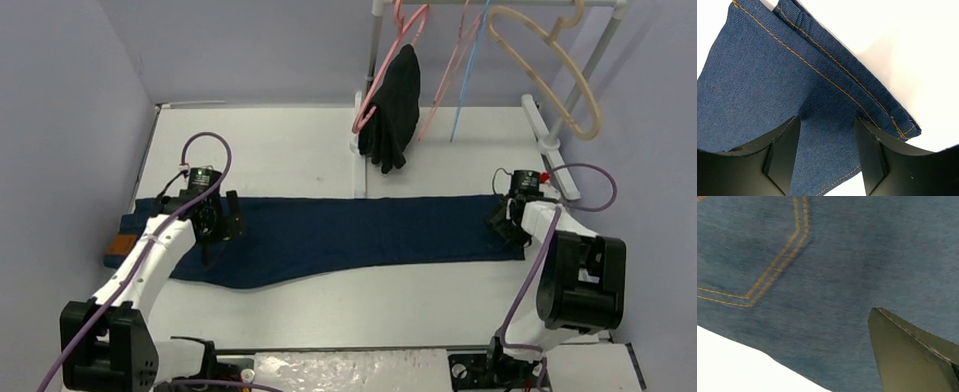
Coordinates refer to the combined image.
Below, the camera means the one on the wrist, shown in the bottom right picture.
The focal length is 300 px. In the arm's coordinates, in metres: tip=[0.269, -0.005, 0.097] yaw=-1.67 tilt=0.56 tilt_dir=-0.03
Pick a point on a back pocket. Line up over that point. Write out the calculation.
Back pocket: pixel (727, 204)
Going straight down, the gripper lands at: (790, 265)
Gap right in the image ~ -0.046 m
Gap up in the image ~ 0.045 m
Image right, in the arm's axes = (cos(yaw), sin(yaw)) = (cos(-1.67), sin(-1.67)) = (-0.099, -0.995)
Image up, in the arm's axes = (-sin(yaw), cos(yaw)) = (0.995, -0.099)
Move = gap right * image right + gap up * image up = -0.046 * (-0.099, -0.995) + 0.045 * (0.995, -0.099) = (0.049, 0.041) m
Target = tip + move = (0.269, -0.005) + (0.049, 0.041) = (0.318, 0.036) m
Distance to move = sqrt(0.049**2 + 0.041**2) = 0.064 m
Lined up to begin with (within 0.02 m)? 0.064 >= 0.02, so no
